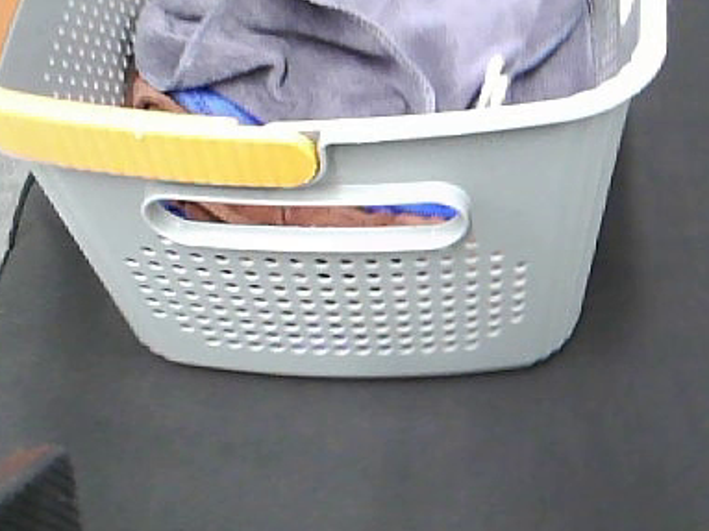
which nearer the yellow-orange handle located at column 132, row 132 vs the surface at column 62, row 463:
The surface at column 62, row 463
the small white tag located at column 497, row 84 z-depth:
46.7 centimetres
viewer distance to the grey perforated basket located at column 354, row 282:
37.8 centimetres
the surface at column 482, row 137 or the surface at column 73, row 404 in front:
The surface at column 482, row 137
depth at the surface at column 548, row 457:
42.5 centimetres
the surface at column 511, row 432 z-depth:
43.5 centimetres
